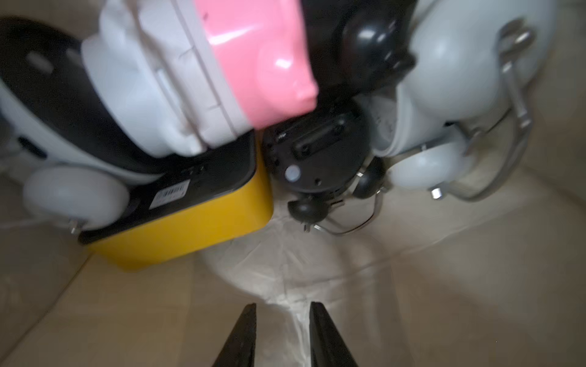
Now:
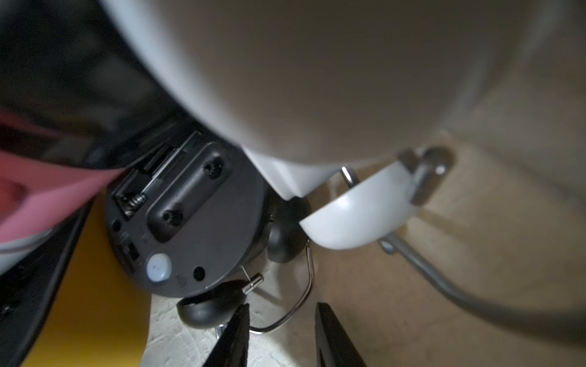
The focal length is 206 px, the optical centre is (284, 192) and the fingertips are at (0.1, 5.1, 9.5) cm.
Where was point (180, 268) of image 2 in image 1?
[306, 177]
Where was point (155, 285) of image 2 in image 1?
[287, 182]
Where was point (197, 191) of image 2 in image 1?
[323, 140]
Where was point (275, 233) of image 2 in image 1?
[364, 178]
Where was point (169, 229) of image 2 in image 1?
[301, 155]
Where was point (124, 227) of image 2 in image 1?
[274, 147]
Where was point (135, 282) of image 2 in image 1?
[276, 178]
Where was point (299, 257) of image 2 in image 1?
[369, 200]
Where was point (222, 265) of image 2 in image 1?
[332, 181]
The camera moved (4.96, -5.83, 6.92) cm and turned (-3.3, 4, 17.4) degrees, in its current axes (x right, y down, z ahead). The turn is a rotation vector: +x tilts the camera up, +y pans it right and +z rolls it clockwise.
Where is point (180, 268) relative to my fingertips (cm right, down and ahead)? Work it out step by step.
In image 1: (306, 177)
Lens distortion: small
With the camera's turn undone = (306, 177) rotated by (3.3, -4, -17.4) degrees = (285, 162)
Disparity in y = 162 − 268 = -106 px
Pixels from centre = 162 − 192 = -30 px
Depth = (focal length × move down − pixels from centre × move ahead) ÷ disparity = (206 × (-5.83) − (-30) × 6.92) ÷ (-106) = (-1200.98 − (-207.6)) ÷ (-106) = -993.38 ÷ (-106) = 9.4 cm
Right of the camera ≈ -4.7 cm
Down from the camera ≈ 3.2 cm
Offset = (right, down, depth) − fingertips = (-4.7, 3.2, 9.4) − (0.1, 5.1, 9.5) = (-4.8, -1.9, -0.1) cm
Would closing now pinch that exact spot? maybe
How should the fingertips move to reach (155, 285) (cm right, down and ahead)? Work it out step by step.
In image 1: (287, 182)
Lens distortion: small
With the camera's turn undone = (287, 182) rotated by (3.3, -4, -17.4) degrees = (268, 172)
Disparity in x = 268 − 155 = 113 px
Pixels from centre = 268 − 284 = -16 px
Depth = (focal length × move right − pixels from centre × move ahead) ÷ disparity = (206 × 4.96 − (-16) × 6.92) ÷ 113 = (1021.76 − (-110.72)) ÷ 113 = 1132.48 ÷ 113 = 10.0 cm
Right of the camera ≈ -6.3 cm
Down from the camera ≈ 4.2 cm
Offset = (right, down, depth) − fingertips = (-6.3, 4.2, 10.0) − (0.1, 5.1, 9.5) = (-6.4, -0.9, 0.5) cm
Would closing now pinch that exact spot? no
